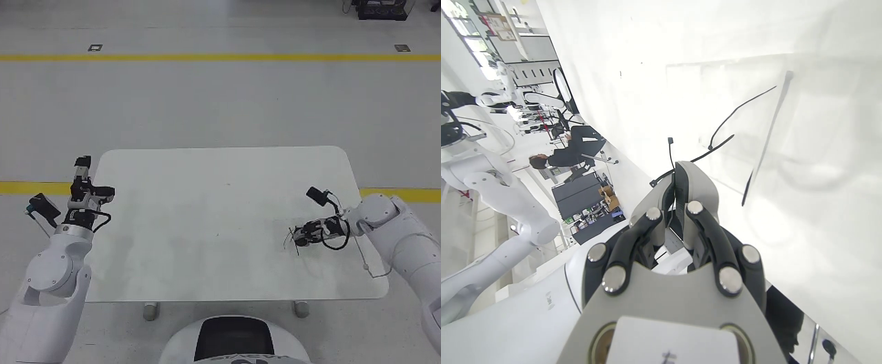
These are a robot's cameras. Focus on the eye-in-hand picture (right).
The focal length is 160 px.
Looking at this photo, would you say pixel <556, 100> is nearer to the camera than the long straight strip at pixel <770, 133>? no
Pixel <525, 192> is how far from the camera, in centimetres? It's about 50.1 centimetres away.
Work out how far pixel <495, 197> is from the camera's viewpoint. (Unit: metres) I'd estimate 0.433 metres.
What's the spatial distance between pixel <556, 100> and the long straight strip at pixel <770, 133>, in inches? That's roughly 133.5 inches.
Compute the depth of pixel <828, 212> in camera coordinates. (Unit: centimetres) Around 12.1 centimetres.
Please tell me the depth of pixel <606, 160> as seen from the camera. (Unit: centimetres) Estimated at 312.1 centimetres.
